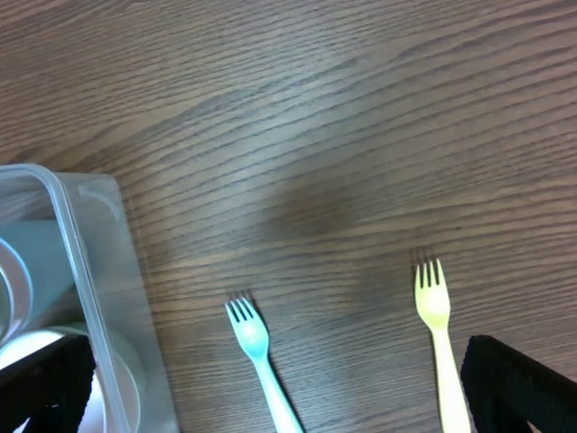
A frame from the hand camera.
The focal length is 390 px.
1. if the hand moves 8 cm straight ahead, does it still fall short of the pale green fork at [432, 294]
yes
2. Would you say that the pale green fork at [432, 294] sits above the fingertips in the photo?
Yes.
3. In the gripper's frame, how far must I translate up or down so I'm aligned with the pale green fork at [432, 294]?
Go 11.0 cm down.
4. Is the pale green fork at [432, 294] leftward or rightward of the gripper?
It's right for the pale green fork at [432, 294].
